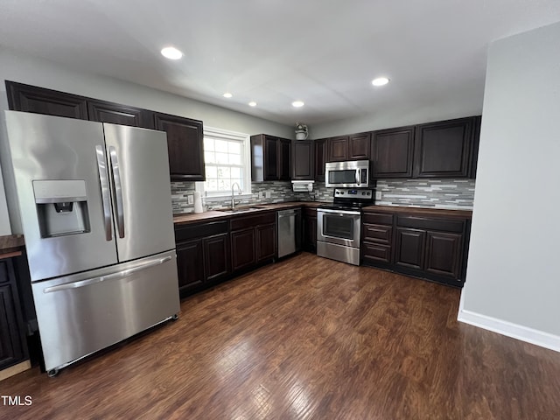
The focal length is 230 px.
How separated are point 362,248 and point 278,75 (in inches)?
106

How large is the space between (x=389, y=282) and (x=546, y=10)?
280cm

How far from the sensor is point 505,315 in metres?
2.07

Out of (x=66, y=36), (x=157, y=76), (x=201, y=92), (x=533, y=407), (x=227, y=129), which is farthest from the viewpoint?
(x=227, y=129)

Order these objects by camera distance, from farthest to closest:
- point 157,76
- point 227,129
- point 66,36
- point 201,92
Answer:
1. point 227,129
2. point 201,92
3. point 157,76
4. point 66,36

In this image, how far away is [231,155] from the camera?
3.91 meters

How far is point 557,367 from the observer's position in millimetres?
1691

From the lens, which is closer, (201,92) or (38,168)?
(38,168)

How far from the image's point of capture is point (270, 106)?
3562 mm

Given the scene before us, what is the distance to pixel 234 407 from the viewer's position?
1.41 meters

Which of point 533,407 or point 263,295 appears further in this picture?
point 263,295

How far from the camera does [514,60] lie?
184cm

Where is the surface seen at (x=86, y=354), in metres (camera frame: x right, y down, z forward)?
(-1.48, 1.10, 1.77)

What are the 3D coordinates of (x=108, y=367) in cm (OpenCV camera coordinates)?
(-128, 118, 174)

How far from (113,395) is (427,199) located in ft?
13.8

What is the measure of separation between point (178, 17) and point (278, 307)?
2.64 meters

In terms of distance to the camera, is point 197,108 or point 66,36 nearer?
point 66,36

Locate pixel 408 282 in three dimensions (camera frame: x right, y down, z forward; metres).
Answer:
(1.73, 0.97, 3.12)

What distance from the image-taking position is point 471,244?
2170 mm

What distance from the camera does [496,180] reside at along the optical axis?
6.52ft

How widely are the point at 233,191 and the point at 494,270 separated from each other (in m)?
3.30

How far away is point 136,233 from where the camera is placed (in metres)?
1.98

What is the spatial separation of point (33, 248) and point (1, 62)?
168 cm
